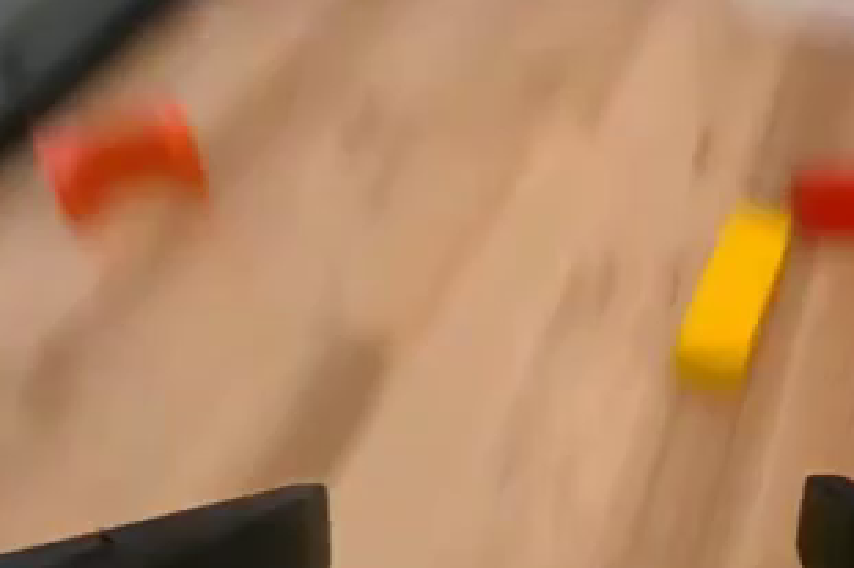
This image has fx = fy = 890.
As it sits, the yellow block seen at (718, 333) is 0.7 inches tall.
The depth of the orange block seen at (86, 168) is 14.8 inches.
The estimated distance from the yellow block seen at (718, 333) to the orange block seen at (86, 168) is 10.6 inches.
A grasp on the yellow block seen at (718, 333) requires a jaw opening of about 1.0 inches.
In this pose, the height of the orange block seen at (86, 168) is 1.3 inches.
